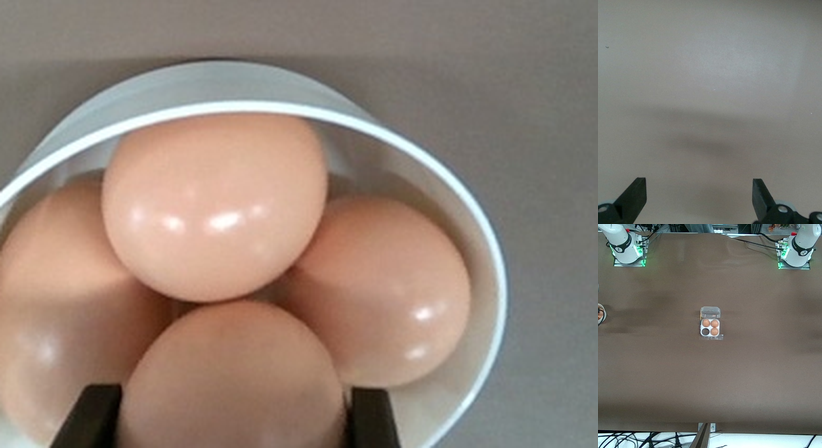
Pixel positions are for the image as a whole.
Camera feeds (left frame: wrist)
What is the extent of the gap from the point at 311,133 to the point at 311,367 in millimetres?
44

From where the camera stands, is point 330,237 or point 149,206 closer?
point 149,206

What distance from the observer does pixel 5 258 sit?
16.8cm

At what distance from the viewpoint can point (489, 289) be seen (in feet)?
0.58

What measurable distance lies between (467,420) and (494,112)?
0.11 m

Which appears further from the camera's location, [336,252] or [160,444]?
[336,252]

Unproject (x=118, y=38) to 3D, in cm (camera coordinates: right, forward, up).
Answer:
(-3.9, 17.4, 4.1)

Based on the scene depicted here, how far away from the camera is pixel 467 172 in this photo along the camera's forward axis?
0.693ft

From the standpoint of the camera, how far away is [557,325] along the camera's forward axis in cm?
25.0

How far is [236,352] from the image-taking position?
14.6 centimetres

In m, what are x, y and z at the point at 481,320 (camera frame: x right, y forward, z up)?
(0.040, 0.180, -0.021)

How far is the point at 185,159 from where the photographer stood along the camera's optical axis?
0.14 m

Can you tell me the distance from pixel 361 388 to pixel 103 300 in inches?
2.08

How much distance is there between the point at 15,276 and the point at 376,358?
7.4cm

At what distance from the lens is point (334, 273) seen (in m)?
0.17

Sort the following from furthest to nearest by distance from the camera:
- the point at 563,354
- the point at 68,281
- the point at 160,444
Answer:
the point at 563,354
the point at 68,281
the point at 160,444

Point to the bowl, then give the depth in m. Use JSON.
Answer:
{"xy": [223, 74], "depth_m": 0.165}

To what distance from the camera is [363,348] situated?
168 millimetres
